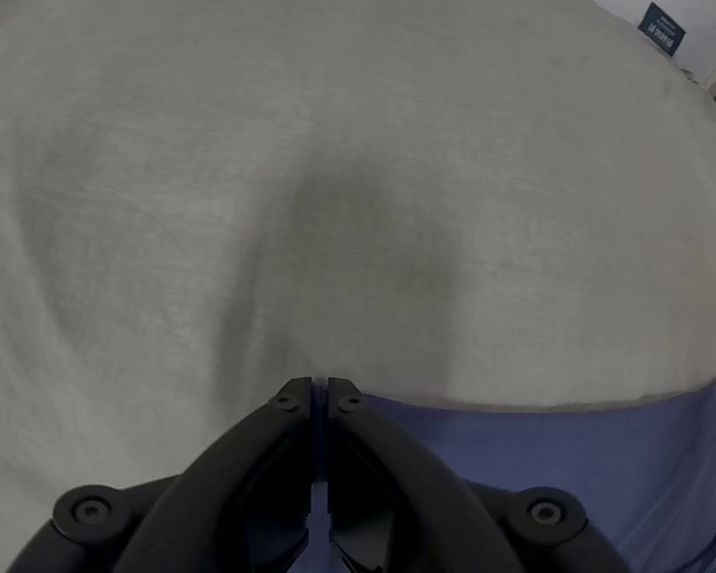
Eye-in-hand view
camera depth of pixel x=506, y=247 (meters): 0.142
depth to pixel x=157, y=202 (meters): 0.121
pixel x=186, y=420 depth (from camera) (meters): 0.101
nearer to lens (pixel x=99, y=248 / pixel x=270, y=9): pixel x=99, y=248
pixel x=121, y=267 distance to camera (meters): 0.111
